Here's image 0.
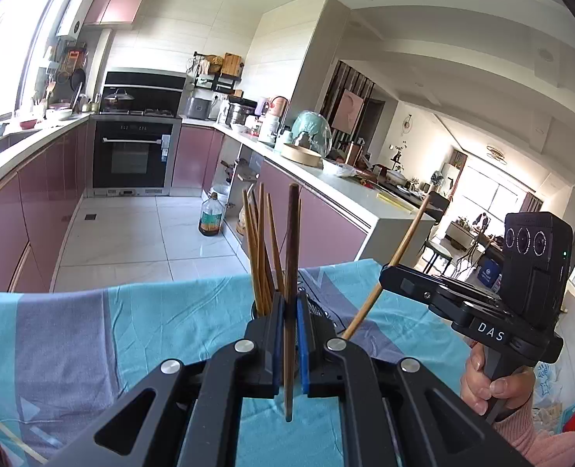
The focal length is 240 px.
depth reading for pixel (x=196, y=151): 2.09 meters
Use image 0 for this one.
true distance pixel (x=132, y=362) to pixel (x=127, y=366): 0.01 meters
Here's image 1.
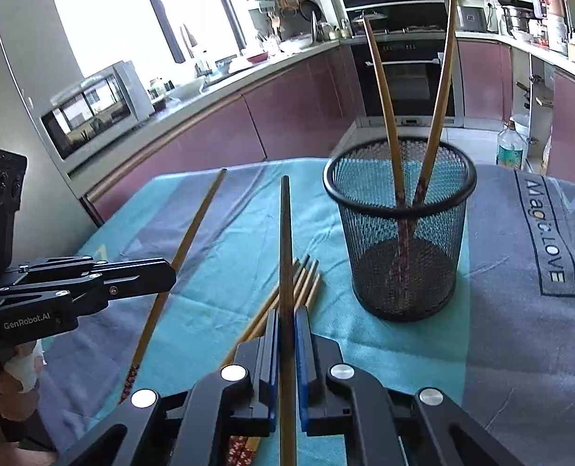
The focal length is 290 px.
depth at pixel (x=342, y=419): 0.06 meters
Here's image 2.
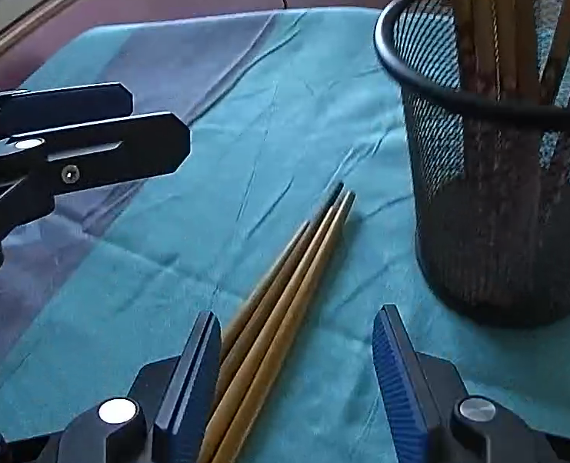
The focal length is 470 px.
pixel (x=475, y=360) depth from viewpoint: 0.15 meters
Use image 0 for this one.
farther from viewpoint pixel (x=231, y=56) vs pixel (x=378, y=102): Pixel (x=378, y=102)
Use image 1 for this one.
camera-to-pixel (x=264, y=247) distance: 0.28 meters
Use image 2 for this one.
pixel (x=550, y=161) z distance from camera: 0.10 meters
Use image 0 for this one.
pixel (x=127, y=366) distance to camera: 0.20 meters
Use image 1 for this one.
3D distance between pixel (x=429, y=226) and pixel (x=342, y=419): 0.10 meters
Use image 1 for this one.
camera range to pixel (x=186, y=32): 1.11 meters
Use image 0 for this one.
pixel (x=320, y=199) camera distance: 0.97 meters
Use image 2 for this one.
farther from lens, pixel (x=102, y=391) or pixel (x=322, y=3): Pixel (x=322, y=3)
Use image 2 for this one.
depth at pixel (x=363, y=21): 0.31 meters
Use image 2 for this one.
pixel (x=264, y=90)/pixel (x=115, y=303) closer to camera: Pixel (x=115, y=303)
